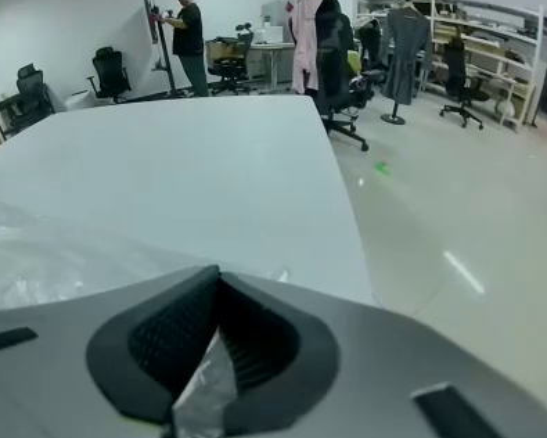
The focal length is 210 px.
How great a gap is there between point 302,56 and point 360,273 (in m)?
1.401

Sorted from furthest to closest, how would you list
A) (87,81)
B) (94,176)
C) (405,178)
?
1. (87,81)
2. (405,178)
3. (94,176)

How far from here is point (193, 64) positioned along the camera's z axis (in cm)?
206.1

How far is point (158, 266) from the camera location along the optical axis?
12.3 cm

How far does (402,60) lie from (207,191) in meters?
2.425

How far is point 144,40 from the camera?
79.94 inches

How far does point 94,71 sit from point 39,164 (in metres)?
3.684

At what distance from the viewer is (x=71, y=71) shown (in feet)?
5.603

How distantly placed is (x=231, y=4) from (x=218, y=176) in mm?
3999

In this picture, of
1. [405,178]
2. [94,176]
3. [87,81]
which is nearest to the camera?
[94,176]

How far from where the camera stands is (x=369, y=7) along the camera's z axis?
2912 mm

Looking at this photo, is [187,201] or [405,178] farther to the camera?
[405,178]

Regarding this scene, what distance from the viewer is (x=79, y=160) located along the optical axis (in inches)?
8.01

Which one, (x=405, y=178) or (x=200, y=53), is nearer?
(x=405, y=178)

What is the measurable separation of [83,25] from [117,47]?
0.682m

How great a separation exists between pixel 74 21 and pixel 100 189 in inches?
158.24

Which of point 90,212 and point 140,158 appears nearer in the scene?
point 90,212

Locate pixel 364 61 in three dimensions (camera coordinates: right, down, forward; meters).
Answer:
(1.664, -2.430, 2.799)

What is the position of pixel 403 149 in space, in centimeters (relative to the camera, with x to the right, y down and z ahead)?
(114.8, -53.6, 167.1)

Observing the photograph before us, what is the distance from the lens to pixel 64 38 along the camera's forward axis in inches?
51.35

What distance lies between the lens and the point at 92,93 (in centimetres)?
199.0

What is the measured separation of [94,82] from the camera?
6.660ft

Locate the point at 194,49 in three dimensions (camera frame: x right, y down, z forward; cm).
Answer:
(-90.3, -211.2, 190.5)
